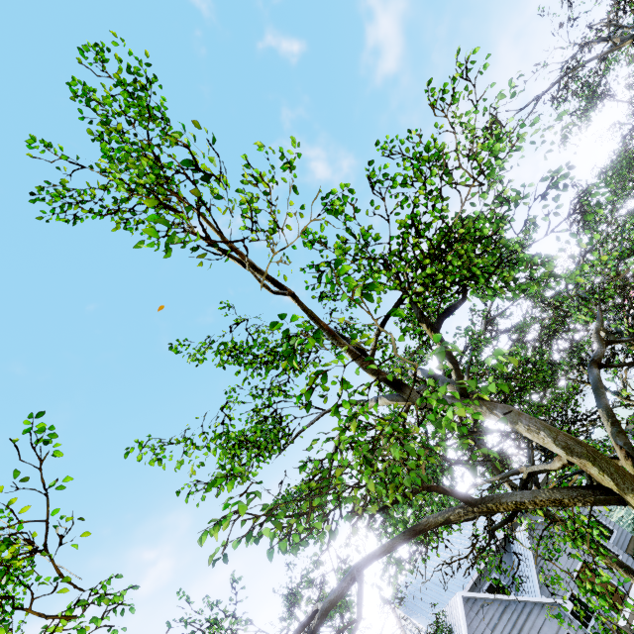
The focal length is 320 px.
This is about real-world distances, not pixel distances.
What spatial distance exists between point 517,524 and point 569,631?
1110cm

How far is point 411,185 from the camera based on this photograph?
604 centimetres

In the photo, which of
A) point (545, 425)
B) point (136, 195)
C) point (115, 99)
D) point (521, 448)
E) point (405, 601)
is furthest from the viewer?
point (405, 601)

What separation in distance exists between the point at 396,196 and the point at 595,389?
5.91m

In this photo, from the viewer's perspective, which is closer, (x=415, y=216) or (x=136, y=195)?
(x=415, y=216)

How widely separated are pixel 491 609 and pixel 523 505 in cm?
1451

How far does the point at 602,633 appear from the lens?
616 centimetres

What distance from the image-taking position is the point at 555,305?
397 inches

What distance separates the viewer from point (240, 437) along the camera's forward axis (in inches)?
286

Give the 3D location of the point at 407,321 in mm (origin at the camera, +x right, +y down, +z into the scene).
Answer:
(3552, 175, 12422)

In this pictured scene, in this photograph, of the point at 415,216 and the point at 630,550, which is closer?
the point at 415,216

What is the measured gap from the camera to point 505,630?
13906 millimetres

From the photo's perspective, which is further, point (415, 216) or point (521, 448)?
point (521, 448)

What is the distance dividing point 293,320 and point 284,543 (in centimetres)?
244

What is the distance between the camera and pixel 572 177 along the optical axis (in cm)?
559

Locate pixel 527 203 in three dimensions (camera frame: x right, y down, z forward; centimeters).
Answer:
(406, -219, 612)

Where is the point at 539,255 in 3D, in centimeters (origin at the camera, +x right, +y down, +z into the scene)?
(400, -111, 570)

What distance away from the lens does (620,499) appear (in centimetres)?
459

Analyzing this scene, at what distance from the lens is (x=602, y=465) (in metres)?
4.75

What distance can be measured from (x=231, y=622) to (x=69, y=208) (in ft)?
30.3

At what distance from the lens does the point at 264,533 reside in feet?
8.70

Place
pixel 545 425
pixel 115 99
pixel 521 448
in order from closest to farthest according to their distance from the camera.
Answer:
pixel 115 99
pixel 545 425
pixel 521 448

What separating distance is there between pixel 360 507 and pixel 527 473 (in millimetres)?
4566
